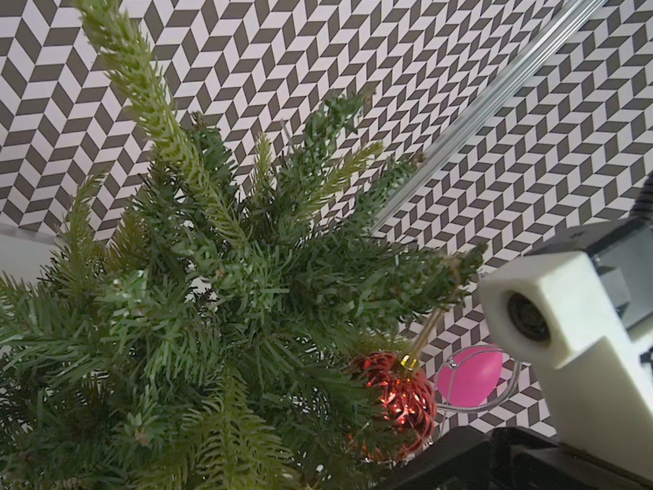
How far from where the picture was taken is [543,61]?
83.1 centimetres

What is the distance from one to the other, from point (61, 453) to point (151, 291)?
79 mm

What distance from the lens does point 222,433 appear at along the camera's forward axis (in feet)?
0.557

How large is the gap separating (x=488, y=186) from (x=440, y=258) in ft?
2.250

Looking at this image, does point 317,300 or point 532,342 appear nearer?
point 532,342

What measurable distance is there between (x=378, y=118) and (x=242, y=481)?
2.098 ft

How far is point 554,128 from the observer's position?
2.660ft

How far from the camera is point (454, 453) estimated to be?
0.192 meters

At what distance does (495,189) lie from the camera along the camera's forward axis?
2.732 feet

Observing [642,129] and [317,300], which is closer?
[317,300]

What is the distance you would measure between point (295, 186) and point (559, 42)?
77.6cm

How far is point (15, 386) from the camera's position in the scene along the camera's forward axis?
175mm

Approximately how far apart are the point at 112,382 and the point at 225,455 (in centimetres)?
5.9

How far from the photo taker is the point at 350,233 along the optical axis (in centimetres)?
21.1

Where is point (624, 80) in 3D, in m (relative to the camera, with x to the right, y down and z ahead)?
(0.422, -0.223, 0.777)

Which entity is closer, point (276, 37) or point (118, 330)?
point (118, 330)

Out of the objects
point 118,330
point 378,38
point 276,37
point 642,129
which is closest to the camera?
point 118,330

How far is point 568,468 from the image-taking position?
6.55 inches

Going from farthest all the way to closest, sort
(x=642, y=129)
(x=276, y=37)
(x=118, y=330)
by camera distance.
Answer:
(x=642, y=129)
(x=276, y=37)
(x=118, y=330)

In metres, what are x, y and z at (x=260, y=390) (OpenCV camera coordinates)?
(-0.033, 0.067, 0.208)

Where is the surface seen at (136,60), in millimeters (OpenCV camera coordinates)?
(-58, -52, 127)

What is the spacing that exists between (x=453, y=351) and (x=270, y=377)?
0.651 meters

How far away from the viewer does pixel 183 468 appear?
0.155 meters
